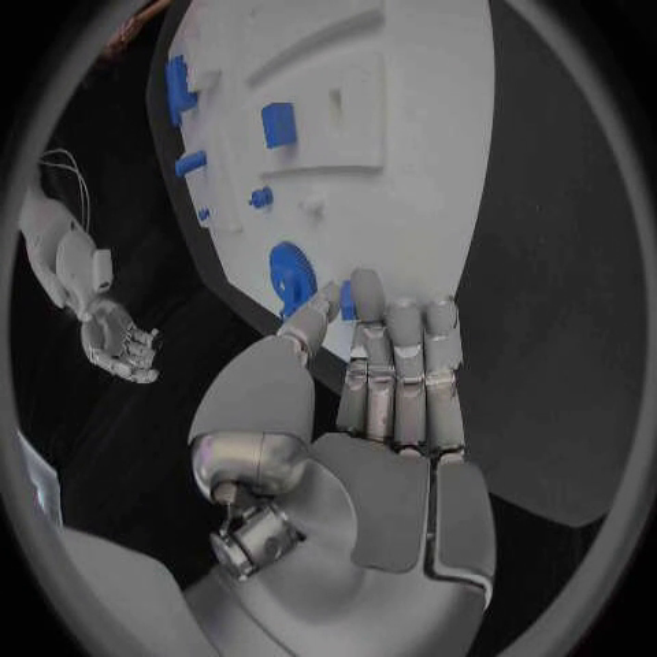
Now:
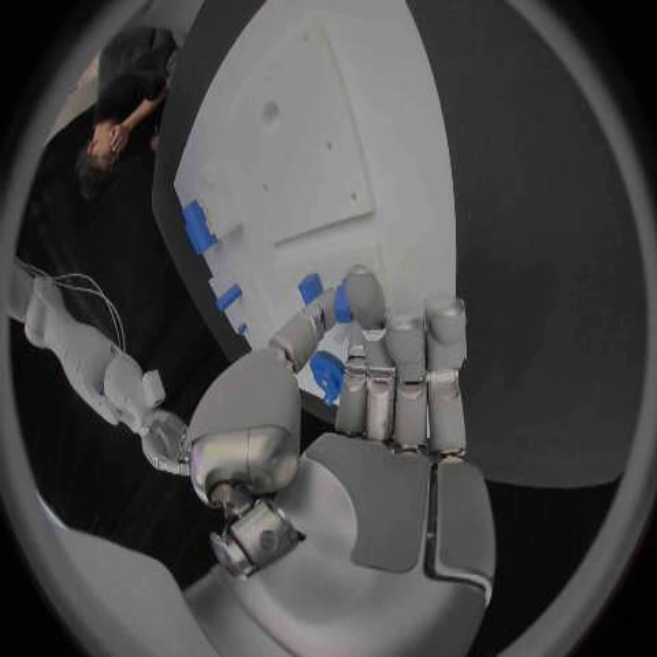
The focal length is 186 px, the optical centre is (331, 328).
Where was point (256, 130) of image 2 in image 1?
out of view
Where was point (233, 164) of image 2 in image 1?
[228, 8]
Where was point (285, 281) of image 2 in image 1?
[254, 134]
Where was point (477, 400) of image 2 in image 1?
[477, 358]
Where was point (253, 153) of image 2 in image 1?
out of view
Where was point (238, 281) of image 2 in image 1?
[207, 147]
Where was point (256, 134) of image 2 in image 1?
out of view
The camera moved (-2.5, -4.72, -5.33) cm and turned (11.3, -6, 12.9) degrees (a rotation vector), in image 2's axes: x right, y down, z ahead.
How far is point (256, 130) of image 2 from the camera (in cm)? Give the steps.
In image 1: out of view, so can't triangulate
Depth ~ 11.4 cm
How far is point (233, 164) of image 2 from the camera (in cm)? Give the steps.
In image 1: (228, 8)
Lens distortion: too large to triangulate
Depth ~ 14.7 cm
